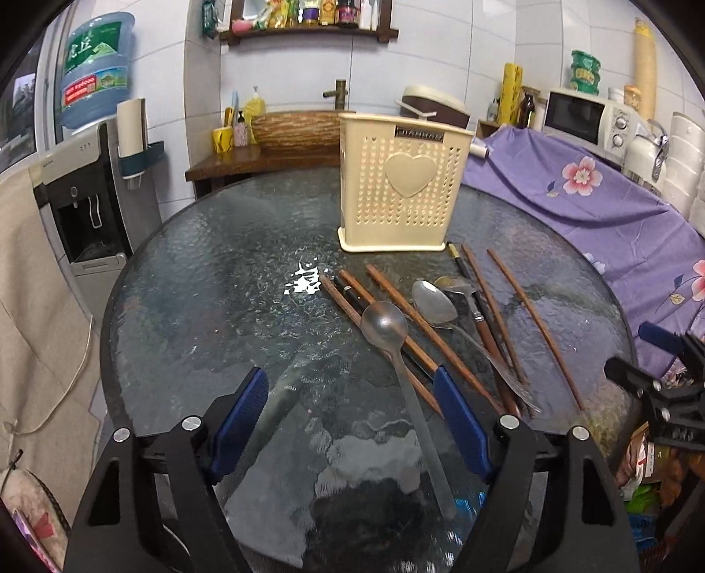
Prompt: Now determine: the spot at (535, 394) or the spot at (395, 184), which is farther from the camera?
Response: the spot at (395, 184)

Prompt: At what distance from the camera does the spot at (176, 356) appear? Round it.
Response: 18 centimetres

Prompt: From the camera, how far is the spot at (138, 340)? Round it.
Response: 19 centimetres

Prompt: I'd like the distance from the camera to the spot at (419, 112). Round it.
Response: 79 centimetres

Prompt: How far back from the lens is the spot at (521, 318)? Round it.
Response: 24 centimetres

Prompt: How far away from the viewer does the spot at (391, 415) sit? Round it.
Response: 16 centimetres

